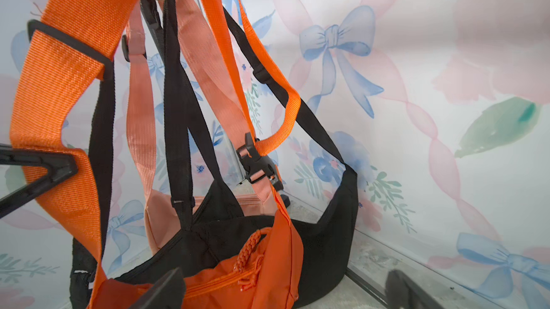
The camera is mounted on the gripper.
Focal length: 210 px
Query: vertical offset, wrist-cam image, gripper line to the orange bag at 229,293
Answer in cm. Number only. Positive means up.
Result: -18.6
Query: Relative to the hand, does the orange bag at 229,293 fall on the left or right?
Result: left
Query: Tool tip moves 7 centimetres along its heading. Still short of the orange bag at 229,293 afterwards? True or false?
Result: True.
